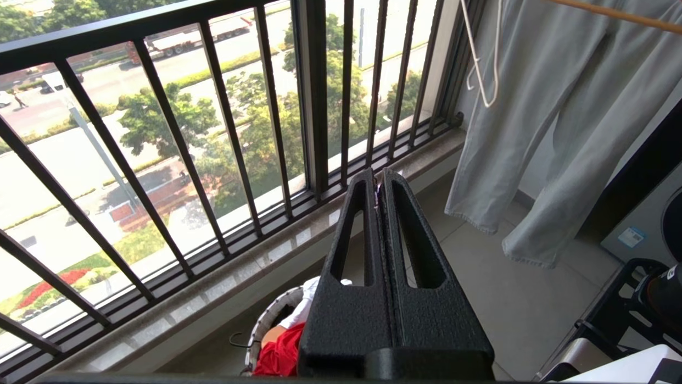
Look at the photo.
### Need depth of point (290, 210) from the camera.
That's 51.9 in.

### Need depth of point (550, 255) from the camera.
That's 40.6 in.

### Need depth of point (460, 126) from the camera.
That's 68.7 in.

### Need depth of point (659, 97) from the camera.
That's 26.7 in.

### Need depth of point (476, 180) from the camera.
That's 45.4 in.

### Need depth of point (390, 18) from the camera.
That's 44.4 in.

